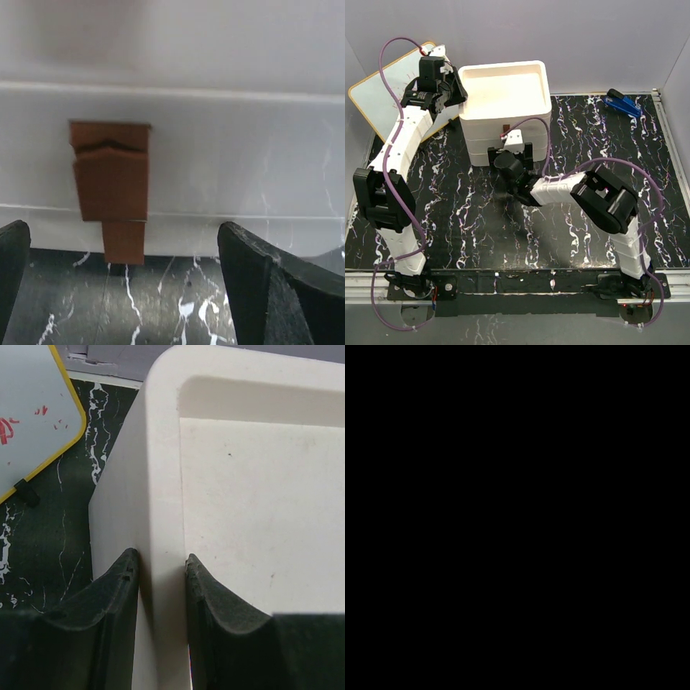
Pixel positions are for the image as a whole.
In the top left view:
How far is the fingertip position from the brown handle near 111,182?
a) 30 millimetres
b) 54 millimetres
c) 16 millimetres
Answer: b) 54 millimetres
